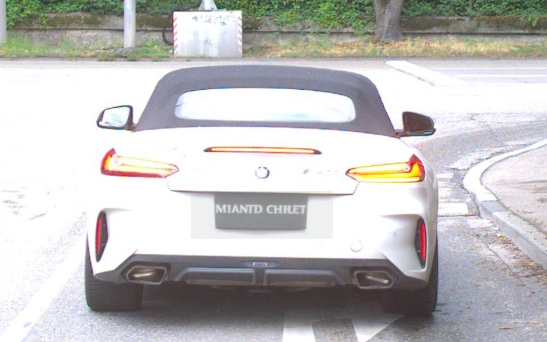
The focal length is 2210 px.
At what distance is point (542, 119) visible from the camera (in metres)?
28.0

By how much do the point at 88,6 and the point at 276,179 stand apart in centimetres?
3680

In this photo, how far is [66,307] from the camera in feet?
39.0

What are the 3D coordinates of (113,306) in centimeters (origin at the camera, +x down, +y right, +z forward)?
(70, -84, 1161)

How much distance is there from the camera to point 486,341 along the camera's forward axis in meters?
10.9

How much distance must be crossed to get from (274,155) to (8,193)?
306 inches

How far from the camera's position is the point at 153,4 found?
46.0 meters

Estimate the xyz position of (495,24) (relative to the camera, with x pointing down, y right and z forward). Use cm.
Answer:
(-311, 474, 4705)

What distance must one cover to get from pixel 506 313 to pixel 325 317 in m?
1.01

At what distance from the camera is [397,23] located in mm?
46695

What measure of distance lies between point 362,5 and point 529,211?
1186 inches

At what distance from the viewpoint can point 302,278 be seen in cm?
1098

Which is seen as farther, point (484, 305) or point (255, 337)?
point (484, 305)

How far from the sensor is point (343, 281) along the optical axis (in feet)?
36.1

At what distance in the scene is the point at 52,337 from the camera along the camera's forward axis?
1082 centimetres

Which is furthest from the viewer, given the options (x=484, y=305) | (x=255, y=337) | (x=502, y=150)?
(x=502, y=150)

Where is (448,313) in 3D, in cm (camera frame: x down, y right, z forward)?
(73, 91, 1147)

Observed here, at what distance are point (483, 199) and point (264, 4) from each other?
94.2ft

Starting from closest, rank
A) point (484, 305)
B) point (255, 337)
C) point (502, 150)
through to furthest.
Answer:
point (255, 337) < point (484, 305) < point (502, 150)

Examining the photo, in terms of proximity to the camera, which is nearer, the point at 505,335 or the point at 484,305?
the point at 505,335

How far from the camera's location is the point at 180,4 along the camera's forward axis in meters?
47.4

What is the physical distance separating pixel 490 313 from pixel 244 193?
1.80 metres
